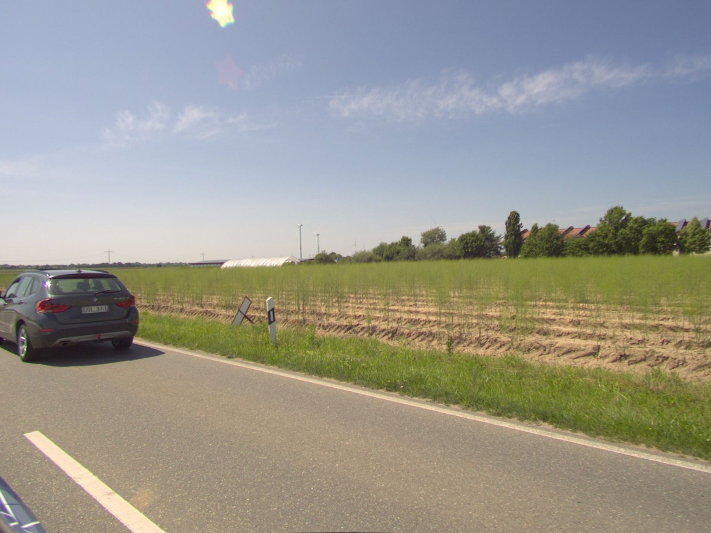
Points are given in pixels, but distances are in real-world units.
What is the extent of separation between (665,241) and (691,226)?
4.66 m

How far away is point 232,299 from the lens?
50.3ft

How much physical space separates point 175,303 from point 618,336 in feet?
28.6

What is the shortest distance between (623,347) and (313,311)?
32.8ft

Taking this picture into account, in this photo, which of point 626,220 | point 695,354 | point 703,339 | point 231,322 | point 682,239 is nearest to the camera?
point 695,354

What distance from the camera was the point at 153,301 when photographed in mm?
6482

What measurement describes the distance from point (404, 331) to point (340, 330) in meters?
1.98

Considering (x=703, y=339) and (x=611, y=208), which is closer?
(x=703, y=339)

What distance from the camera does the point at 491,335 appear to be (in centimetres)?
919

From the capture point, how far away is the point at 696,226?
236 ft

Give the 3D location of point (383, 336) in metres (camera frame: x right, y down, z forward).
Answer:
(0.66, 1.65, 10.82)

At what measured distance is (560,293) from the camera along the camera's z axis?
14.0 metres

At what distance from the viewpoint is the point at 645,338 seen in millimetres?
9061

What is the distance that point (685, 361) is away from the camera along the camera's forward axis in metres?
6.97

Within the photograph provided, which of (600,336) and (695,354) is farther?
(600,336)

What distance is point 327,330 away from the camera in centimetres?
1203

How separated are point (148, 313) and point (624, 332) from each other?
30.3ft

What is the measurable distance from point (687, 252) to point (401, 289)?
75.7 metres

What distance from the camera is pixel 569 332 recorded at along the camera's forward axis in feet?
33.0

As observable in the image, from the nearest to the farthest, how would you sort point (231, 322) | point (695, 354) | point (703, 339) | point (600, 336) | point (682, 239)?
point (695, 354) → point (703, 339) → point (600, 336) → point (231, 322) → point (682, 239)

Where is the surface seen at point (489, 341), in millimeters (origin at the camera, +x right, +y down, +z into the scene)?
(2705, 1480, 9049)

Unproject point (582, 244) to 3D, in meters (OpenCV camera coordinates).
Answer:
(40.90, -3.76, 80.82)
